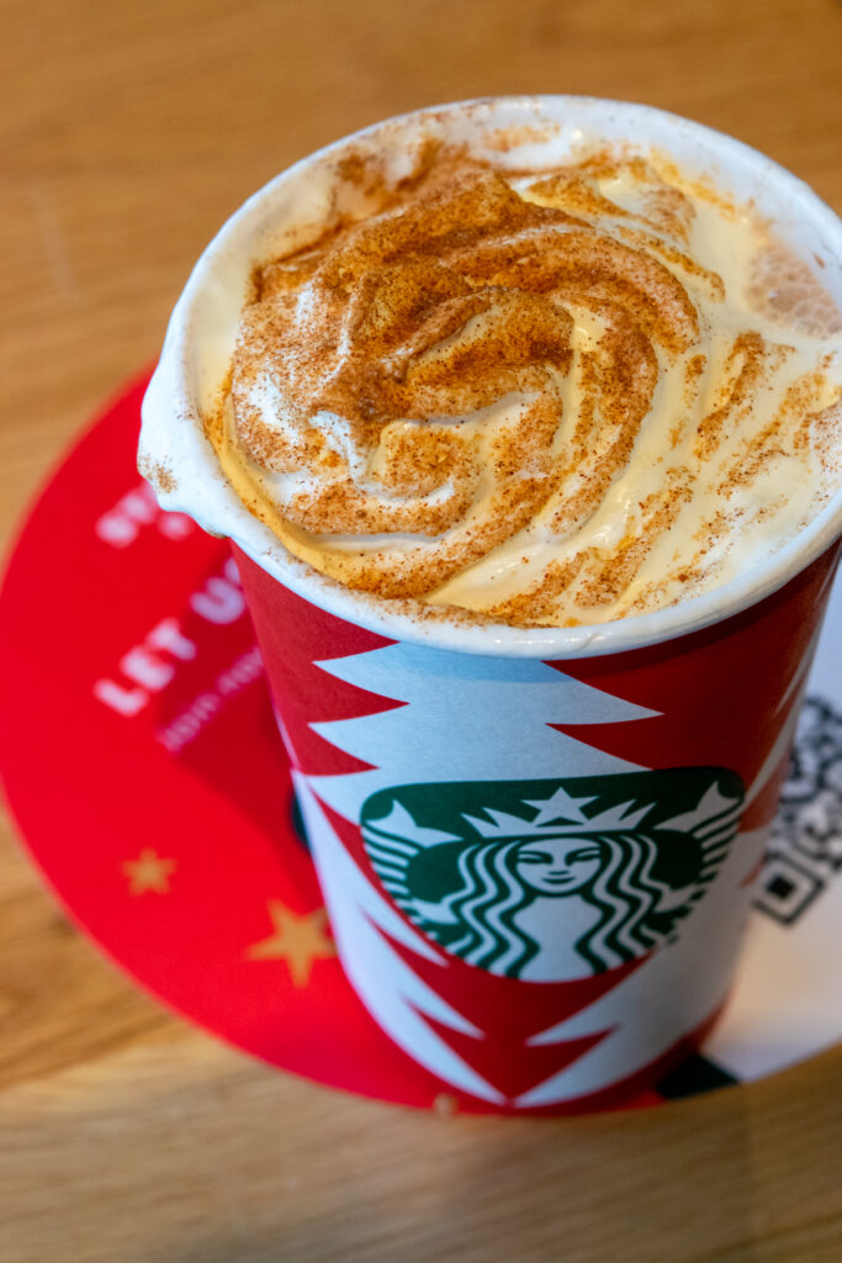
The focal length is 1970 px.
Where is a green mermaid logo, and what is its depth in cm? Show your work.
Pixel: (551, 862)
Opposite edges: (377, 875), (726, 851)
Apparent size = √((726 - 377)² + (875 - 851)²) = 350 px
True size ≈ 5.0 cm
Distance = focal length × true size / apparent size = 1970 × 5.0 / 350 = 28.1 cm
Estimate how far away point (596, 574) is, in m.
0.252
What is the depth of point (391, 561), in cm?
25.6
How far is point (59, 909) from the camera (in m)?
0.367
